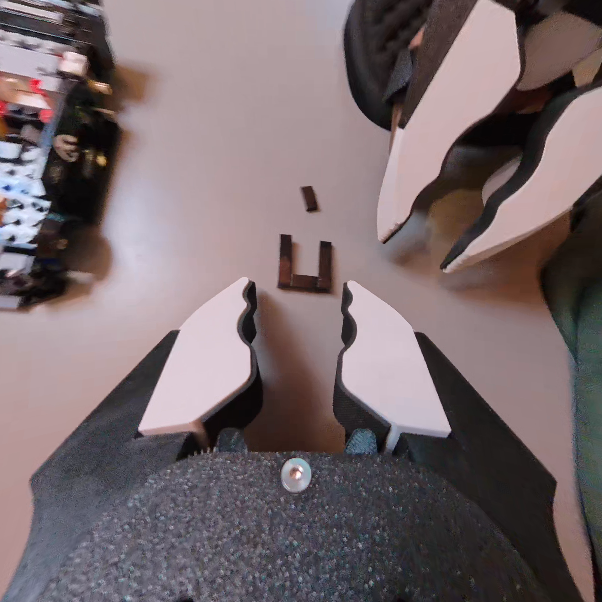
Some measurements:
The spot at pixel (x=565, y=275) is more remote from the camera than the spot at pixel (x=480, y=420) by 10.5 centimeters.
Seen from the camera, the beige table at (x=202, y=156) lies at a depth of 16.1 centimeters.
Between the spot at pixel (x=561, y=451) and the spot at pixel (x=487, y=153), the greater distance from the camera belongs to the spot at pixel (x=487, y=153).
Measured from the camera, the spot at pixel (x=181, y=146) is 16.0 centimeters away.
distance from the beige table at (x=202, y=156) to the spot at pixel (x=561, y=451) is roughly 29.8 centimeters
Of the spot at pixel (x=306, y=183) and the spot at pixel (x=138, y=374), the more remote from the camera is the spot at pixel (x=306, y=183).
